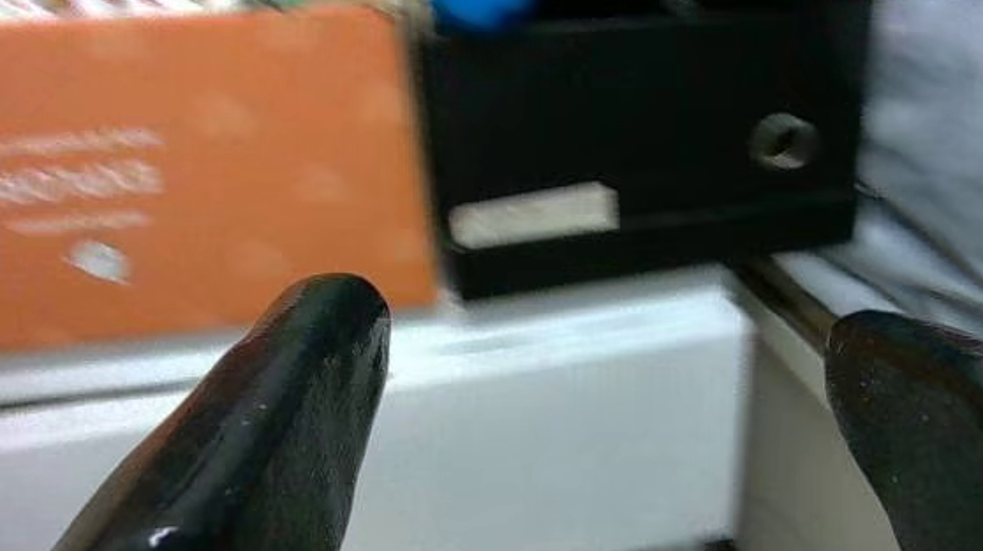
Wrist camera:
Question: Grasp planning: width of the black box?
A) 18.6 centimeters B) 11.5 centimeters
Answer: B)

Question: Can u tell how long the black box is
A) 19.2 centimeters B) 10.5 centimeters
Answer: A)

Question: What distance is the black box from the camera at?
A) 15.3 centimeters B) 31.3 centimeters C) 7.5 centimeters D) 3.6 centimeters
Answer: B)

